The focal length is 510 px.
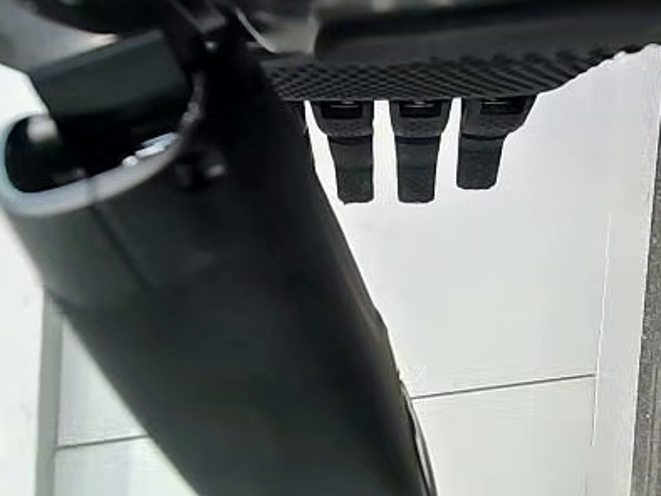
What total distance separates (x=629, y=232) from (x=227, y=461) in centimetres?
75.5

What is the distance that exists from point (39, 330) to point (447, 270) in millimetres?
364

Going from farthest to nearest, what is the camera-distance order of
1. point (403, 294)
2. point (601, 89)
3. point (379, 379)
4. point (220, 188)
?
1. point (601, 89)
2. point (403, 294)
3. point (379, 379)
4. point (220, 188)

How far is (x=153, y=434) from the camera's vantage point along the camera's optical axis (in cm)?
6.6

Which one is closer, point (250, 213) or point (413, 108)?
point (250, 213)

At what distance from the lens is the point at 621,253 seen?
2.212 feet

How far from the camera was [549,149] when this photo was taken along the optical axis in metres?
0.60

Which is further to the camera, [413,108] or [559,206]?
[559,206]

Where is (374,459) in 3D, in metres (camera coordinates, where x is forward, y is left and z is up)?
(0.072, -0.006, -0.030)

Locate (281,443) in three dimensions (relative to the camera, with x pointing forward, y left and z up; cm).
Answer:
(6.6, 0.6, -2.5)

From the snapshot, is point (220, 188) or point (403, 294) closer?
point (220, 188)

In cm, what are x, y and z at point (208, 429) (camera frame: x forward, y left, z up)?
(6.4, 1.5, -2.2)

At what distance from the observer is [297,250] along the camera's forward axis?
5.9 cm

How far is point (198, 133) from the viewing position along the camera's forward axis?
0.05m

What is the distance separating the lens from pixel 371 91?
89 mm

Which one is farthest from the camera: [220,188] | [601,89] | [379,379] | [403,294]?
[601,89]

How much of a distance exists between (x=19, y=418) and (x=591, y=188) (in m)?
0.65

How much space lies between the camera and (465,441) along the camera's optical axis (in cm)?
55.8

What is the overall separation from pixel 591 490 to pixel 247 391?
2.534ft

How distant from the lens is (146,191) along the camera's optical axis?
49 millimetres

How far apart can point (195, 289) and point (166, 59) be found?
0.02 m

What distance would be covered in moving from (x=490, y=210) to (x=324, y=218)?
1.740 feet

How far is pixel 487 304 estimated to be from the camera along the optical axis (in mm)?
564
